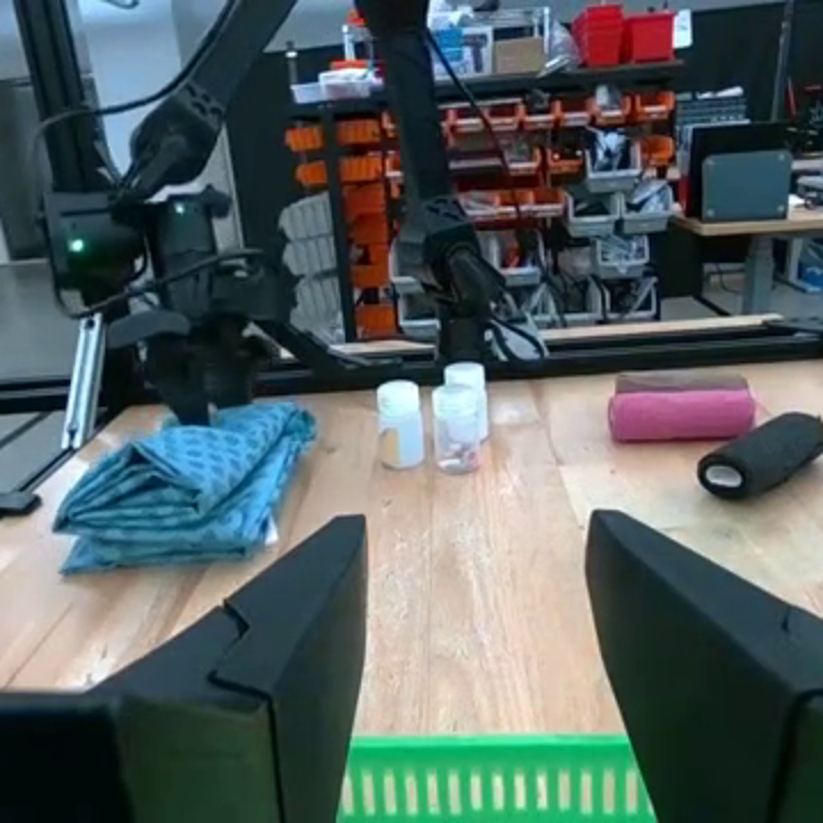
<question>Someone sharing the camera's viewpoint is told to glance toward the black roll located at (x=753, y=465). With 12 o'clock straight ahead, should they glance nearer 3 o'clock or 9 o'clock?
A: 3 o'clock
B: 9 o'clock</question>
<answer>A</answer>
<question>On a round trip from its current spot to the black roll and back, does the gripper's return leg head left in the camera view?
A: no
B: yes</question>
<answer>B</answer>
